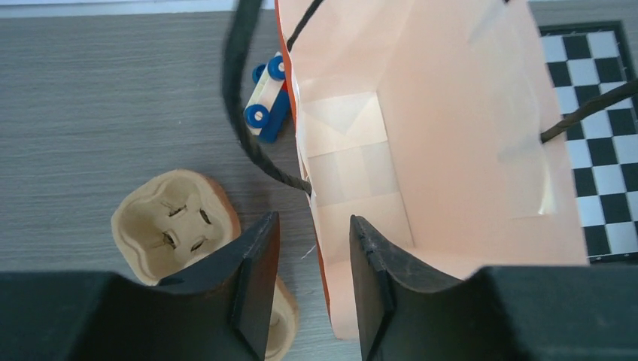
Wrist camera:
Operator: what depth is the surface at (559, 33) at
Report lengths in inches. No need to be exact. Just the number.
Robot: 17
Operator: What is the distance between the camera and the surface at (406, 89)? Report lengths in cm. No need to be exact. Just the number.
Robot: 33
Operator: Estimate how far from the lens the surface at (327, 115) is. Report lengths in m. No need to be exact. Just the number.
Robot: 0.42
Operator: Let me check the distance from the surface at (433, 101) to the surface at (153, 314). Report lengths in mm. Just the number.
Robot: 275
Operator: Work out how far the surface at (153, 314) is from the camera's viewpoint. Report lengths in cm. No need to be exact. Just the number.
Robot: 4
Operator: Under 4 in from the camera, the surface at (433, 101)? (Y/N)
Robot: N
